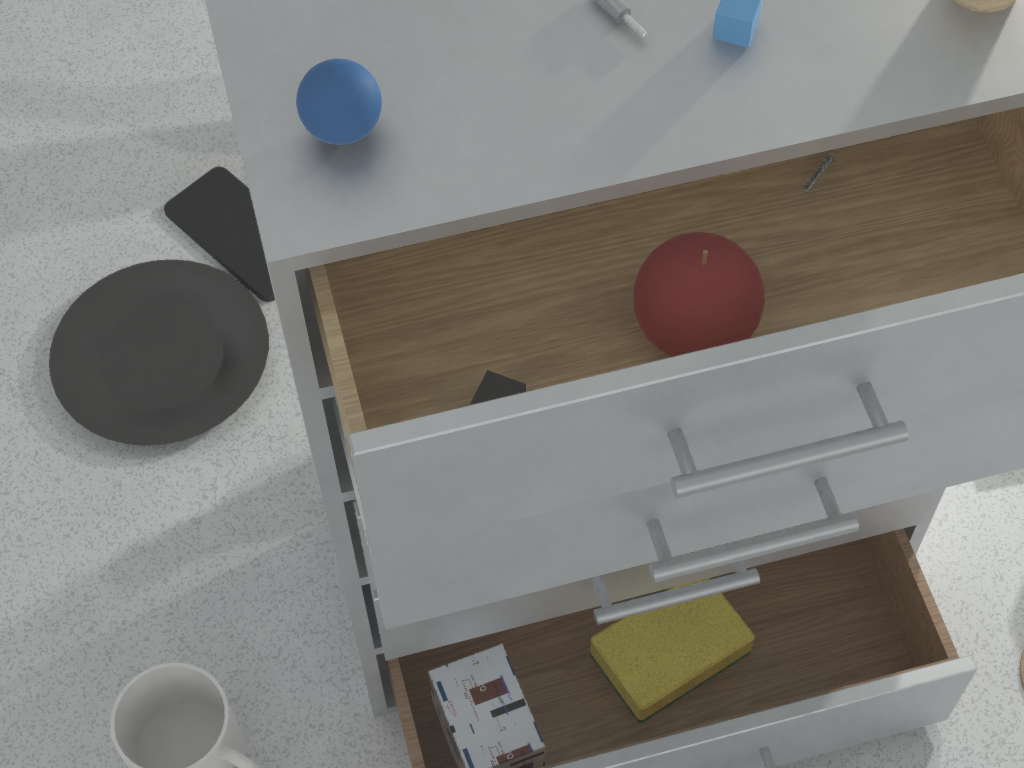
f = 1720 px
**Along the viewing direction, how far away is the plug at (622, 14) (m)? Number only.**
0.91

**the depth at the plate at (159, 352) (m)? Number only.**
1.57

**Using depth, how far is the point at (331, 758) from the point at (369, 756) (m)? Number only.**
0.03

**When you look at this picture and think about how far things are from the camera, which would you say is nearer, the sponge at (670, 651) or the phone at (224, 227)?**
sponge

**What distance separates the plate at (159, 352) from the sponge at (670, 651) (m)? Number only.**
0.55

**What's the spatial distance between the point at (1021, 444) and the phone at (224, 227) (m)? Number only.**
0.86

**Need the farther of the point at (216, 197) and the point at (470, 691) from the camera.**
point at (216, 197)

